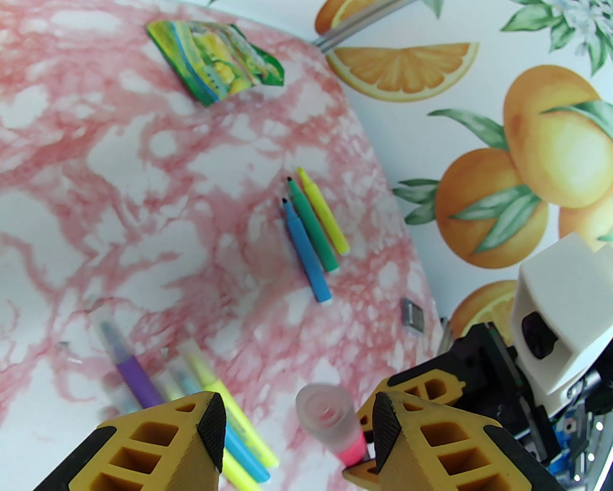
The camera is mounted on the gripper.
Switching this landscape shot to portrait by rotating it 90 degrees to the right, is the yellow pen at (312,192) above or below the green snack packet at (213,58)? Below.
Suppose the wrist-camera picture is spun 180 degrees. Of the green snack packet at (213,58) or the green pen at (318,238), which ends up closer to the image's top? The green pen.
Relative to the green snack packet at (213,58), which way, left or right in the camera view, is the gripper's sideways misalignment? Right.
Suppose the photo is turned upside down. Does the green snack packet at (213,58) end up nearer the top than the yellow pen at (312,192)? No.
